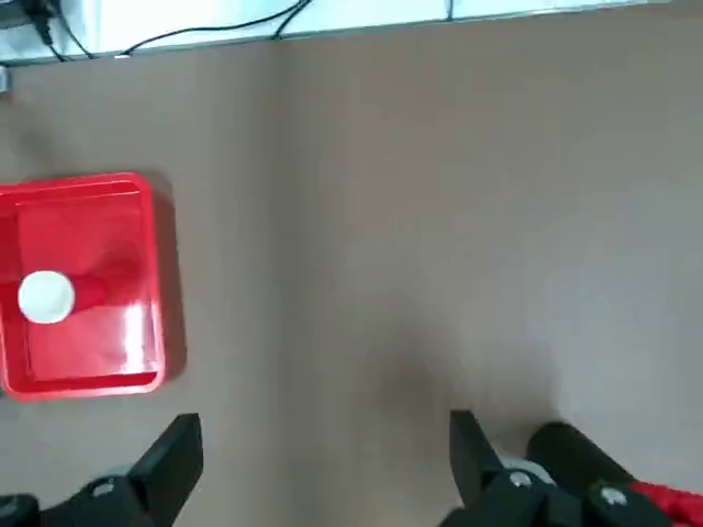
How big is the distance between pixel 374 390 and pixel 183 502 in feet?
1.785

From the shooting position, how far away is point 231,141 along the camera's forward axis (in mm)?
653

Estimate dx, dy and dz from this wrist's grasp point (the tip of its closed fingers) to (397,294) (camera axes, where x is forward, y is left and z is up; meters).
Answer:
(0.489, -0.075, 0.010)

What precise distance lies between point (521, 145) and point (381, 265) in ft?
0.899

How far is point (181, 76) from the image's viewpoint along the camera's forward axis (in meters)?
0.655

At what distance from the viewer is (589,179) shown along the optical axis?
62.7 cm

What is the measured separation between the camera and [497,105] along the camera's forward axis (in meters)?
0.632

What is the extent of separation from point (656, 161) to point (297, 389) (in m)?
0.635

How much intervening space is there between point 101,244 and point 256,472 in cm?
43.2

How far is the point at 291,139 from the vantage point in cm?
64.8

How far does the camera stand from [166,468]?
4.45 inches

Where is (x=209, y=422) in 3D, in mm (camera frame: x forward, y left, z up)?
(662, 225, -245)

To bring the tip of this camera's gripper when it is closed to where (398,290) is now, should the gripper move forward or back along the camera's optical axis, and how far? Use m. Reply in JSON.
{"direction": "forward", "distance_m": 0.489}

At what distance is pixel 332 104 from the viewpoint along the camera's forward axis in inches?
25.35

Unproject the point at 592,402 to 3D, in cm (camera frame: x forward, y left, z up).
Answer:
(63.3, -36.0, -20.6)

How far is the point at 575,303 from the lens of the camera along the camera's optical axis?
0.632 meters

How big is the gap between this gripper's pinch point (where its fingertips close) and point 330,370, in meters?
0.508

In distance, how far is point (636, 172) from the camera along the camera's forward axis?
2.046ft

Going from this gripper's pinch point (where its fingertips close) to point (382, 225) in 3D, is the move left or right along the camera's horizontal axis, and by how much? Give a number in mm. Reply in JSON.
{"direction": "right", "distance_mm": 54}

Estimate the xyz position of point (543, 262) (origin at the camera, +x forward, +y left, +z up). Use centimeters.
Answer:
(63.3, -28.4, 0.4)

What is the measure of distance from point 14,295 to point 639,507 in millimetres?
825

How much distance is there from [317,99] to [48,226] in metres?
0.469
